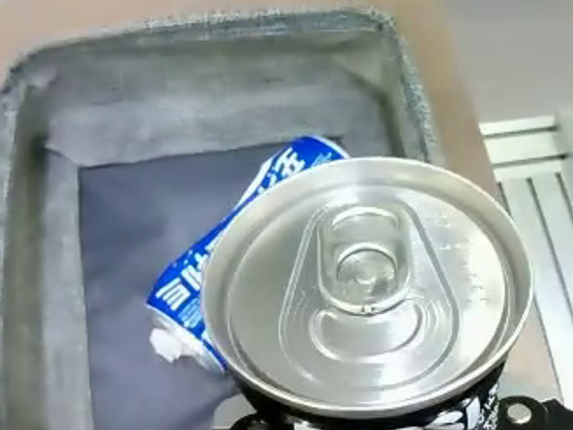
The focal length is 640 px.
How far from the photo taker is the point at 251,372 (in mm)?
97

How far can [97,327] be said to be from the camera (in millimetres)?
335

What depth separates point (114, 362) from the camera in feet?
1.077

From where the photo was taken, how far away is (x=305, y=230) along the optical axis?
0.106m

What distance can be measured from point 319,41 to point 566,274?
303 millimetres

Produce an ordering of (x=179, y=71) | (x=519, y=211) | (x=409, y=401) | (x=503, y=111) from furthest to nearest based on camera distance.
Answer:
(x=503, y=111), (x=519, y=211), (x=179, y=71), (x=409, y=401)

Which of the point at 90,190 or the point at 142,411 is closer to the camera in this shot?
the point at 142,411

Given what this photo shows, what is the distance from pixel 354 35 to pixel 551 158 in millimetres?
286

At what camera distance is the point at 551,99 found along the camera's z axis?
4.611 ft

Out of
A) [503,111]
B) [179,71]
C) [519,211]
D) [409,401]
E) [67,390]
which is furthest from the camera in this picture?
[503,111]

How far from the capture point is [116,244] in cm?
35.4

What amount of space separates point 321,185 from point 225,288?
0.024 m

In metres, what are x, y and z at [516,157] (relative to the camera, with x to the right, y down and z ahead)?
(0.205, -0.051, 0.543)

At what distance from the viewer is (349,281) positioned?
0.332ft

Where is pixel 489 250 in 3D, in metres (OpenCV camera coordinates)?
(0.034, 0.006, 0.102)

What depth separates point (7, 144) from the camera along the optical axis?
307 mm

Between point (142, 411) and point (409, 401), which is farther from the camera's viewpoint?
point (142, 411)

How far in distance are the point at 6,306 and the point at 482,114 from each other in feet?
4.149

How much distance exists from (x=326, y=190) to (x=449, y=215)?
21 mm

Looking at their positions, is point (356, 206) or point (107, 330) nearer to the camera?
point (356, 206)

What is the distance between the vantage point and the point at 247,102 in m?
0.380

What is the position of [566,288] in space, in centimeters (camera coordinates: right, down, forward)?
(23.3, 6.4, 49.4)
